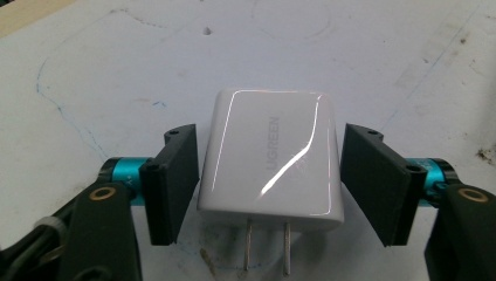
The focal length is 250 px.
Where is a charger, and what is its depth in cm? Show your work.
Position in the image: (270, 187)
Edge pixels: (201, 179), (339, 185)
Size in the image = sqrt((339 - 201)^2 + (185 - 179)^2) = 138 px
True size: about 4.1 cm
Depth = focal length * true size / size in the image = 250 * 4.1 / 138 = 7.4 cm
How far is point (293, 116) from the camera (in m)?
0.08
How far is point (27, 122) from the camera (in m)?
0.13
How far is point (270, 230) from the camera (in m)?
0.10
